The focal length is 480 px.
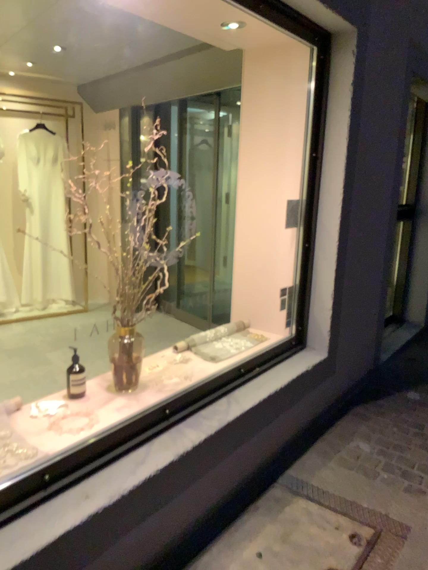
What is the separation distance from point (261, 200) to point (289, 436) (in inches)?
51.2

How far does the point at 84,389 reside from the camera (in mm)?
2037

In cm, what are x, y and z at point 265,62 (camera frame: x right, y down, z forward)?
(29, -119, 262)

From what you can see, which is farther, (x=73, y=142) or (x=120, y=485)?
(x=73, y=142)

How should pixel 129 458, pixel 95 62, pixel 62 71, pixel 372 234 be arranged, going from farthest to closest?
pixel 62 71 > pixel 95 62 > pixel 372 234 > pixel 129 458

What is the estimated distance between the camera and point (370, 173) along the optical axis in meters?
2.79

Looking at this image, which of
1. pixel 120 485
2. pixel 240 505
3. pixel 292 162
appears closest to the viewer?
pixel 120 485

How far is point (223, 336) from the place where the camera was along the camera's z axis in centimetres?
266

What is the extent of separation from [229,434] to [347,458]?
0.76 meters

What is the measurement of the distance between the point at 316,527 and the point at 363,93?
215 centimetres

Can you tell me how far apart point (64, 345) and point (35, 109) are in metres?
2.13

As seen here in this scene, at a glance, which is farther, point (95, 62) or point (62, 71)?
point (62, 71)

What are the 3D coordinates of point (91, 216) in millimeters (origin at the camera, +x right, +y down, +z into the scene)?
(-560, -289, 2199)

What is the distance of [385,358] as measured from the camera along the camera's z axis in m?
3.81

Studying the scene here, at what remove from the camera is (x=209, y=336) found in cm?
264

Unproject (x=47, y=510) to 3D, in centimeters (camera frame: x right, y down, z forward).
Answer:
(-47, 65, 135)

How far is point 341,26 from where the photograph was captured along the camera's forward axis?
2.29 metres

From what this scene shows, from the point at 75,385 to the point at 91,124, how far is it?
3283 millimetres

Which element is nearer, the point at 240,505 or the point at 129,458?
the point at 129,458

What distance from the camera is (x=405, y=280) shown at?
4.67 meters

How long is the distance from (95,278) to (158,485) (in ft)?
11.5

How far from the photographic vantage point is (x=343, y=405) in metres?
2.94

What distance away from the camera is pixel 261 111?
2672mm
